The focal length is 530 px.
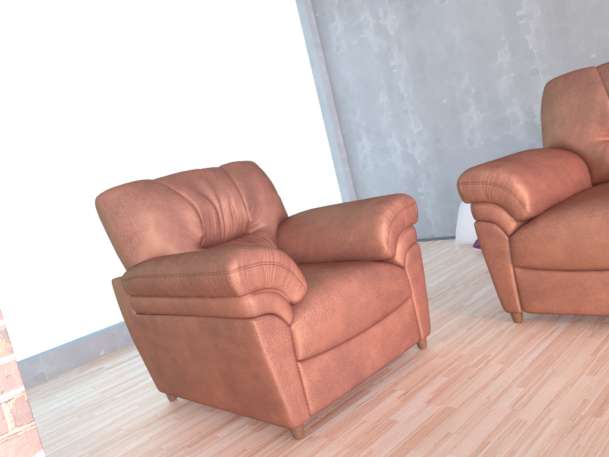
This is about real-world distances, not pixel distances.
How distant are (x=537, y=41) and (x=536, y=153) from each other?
1.51m

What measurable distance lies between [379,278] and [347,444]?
0.59 meters

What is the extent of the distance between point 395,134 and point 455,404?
309 centimetres

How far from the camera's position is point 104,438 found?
6.50 ft

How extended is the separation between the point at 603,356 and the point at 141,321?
1616 mm

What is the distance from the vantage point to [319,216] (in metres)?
2.27

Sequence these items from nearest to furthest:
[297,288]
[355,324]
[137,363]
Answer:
1. [297,288]
2. [355,324]
3. [137,363]

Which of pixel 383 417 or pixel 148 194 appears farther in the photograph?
pixel 148 194

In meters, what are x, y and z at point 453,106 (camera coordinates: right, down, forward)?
(1.12, -0.91, 3.96)

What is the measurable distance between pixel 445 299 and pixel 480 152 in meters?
1.63

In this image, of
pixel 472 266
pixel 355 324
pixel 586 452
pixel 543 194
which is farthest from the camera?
pixel 472 266

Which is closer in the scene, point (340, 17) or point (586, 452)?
point (586, 452)

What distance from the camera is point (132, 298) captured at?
2.00m

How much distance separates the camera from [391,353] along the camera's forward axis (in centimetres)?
192

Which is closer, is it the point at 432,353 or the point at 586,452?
the point at 586,452

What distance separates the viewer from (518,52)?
11.6ft

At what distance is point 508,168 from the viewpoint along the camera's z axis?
2.04m

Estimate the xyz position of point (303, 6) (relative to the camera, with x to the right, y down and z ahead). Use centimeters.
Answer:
(-1, -195, 465)

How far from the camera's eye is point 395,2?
409 centimetres

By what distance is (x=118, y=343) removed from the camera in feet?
10.7

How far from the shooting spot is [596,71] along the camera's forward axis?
2.43m

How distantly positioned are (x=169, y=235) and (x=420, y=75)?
9.09 ft

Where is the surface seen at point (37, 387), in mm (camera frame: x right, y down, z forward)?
(-1459, 865, 2879)
